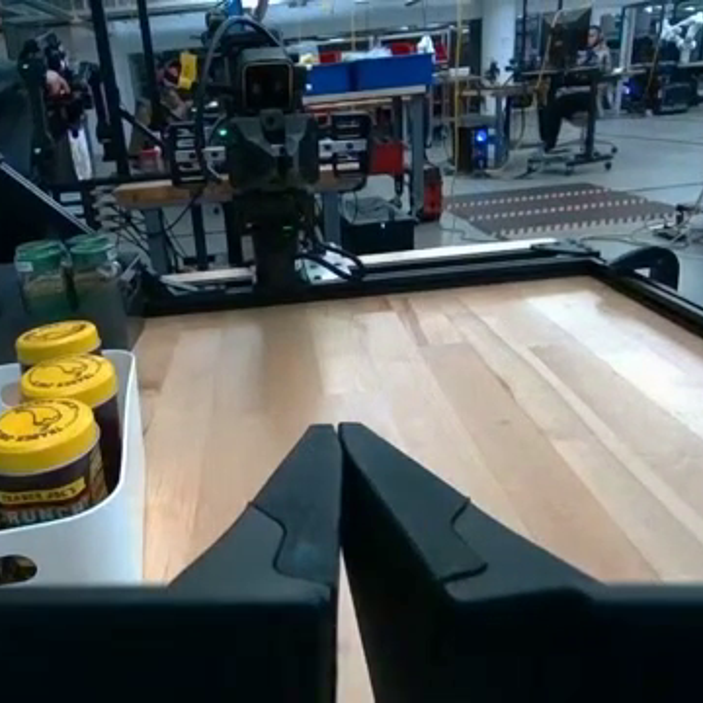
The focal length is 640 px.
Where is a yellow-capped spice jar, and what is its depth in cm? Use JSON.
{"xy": [57, 340], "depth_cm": 37.0}
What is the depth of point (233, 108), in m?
0.58
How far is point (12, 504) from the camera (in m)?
0.28
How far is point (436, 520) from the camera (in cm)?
7.0
